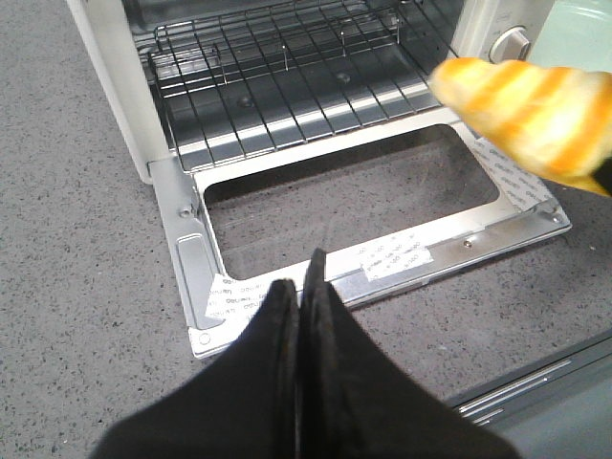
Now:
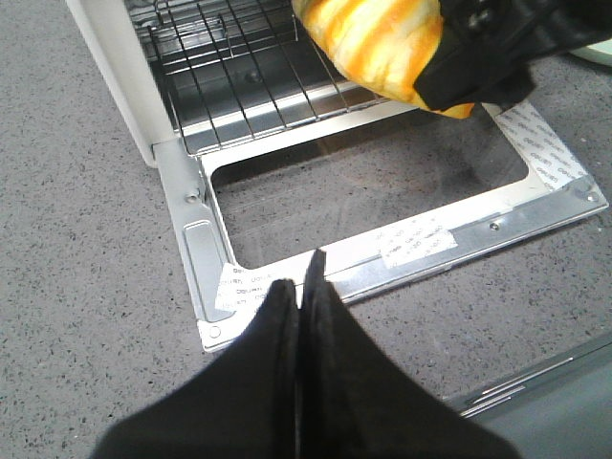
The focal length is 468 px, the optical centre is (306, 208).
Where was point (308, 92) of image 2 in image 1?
[297, 117]
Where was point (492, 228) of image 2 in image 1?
[466, 245]
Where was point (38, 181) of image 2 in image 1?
[35, 195]
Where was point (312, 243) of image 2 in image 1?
[298, 258]
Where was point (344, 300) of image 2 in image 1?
hidden
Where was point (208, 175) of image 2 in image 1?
[201, 192]
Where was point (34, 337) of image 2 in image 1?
[27, 345]
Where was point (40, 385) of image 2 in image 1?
[31, 392]
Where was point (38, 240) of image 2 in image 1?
[33, 252]
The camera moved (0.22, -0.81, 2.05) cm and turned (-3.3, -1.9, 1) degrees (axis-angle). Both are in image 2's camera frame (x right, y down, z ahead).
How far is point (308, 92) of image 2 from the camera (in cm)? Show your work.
In image 1: (297, 117)
Lens distortion: small
Without the rotation = (297, 117) rotated by (3.3, 1.9, -1) degrees = (311, 89)
Parallax in x = 311 - 308 = 3 px, too small to triangulate
Estimated depth: about 37.5 cm
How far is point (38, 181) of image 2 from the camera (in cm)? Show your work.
In image 1: (35, 195)
Lens distortion: small
Without the rotation = (35, 195) rotated by (3.3, 1.9, -1) degrees = (54, 173)
Parallax in x = 54 - 38 = 16 px
Pixels from centre = 54 - 306 = -252 px
Depth = (focal length * move right - pixels from centre * move ahead) / parallax = (468 * 0.22 - (-252) * 2.05) / 16 = (102.96 - (-516.6)) / 16 = 619.56 / 16 = 38.7 cm
